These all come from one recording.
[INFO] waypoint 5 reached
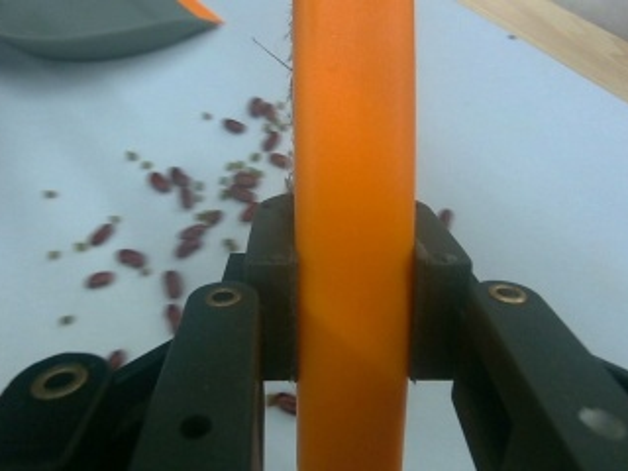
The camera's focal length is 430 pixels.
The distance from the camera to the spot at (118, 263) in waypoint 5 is 22 cm.
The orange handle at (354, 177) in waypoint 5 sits 7 cm from the camera.
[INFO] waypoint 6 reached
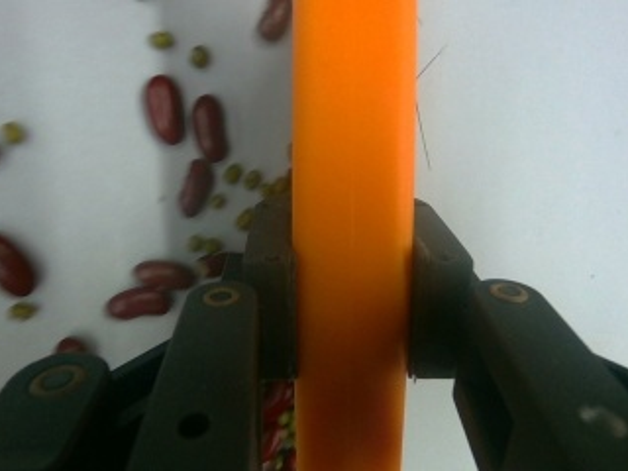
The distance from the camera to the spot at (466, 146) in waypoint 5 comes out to 27 cm.
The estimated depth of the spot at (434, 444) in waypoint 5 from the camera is 19 cm.
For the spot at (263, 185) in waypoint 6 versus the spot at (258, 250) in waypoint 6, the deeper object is the spot at (263, 185) in waypoint 6.
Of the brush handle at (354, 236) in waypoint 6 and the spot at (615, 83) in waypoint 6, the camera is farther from the spot at (615, 83) in waypoint 6.
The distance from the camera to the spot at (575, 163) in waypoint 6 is 20 cm.
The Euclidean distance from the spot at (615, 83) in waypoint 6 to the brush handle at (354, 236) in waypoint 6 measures 21 cm.
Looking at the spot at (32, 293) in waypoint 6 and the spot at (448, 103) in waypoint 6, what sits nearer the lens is the spot at (32, 293) in waypoint 6.
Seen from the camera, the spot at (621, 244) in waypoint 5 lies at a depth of 24 cm.
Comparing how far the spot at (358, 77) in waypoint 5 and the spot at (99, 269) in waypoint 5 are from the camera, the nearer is the spot at (358, 77) in waypoint 5.
